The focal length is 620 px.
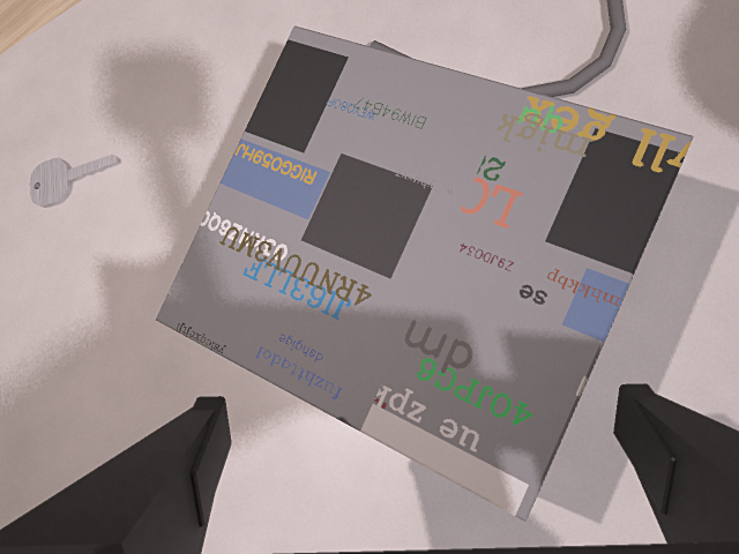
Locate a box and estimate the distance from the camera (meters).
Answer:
(425,255), 0.199 meters

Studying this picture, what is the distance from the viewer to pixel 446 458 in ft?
0.605

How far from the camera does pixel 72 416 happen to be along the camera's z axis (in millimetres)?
293

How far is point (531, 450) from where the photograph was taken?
0.582 ft

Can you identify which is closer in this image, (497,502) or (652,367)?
(497,502)

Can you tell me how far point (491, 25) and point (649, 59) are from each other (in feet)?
0.213

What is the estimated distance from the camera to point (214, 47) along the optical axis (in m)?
0.308

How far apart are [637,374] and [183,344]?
0.621 ft

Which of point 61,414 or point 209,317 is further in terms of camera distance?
point 61,414

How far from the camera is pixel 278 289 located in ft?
0.699

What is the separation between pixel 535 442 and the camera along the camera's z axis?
178 millimetres

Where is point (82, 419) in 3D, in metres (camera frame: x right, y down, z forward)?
(-0.134, 0.067, 0.291)

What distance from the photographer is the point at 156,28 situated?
32.2 centimetres

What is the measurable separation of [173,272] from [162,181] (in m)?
0.047

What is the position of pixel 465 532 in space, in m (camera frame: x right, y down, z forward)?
(0.035, 0.094, 0.228)

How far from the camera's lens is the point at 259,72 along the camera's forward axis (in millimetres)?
296

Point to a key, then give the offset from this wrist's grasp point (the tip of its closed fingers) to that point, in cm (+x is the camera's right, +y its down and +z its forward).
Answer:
(61, 179), offset (-17.1, -8.6, 15.6)

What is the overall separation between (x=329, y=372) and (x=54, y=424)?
17.0 cm

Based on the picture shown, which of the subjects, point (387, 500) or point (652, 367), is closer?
point (652, 367)
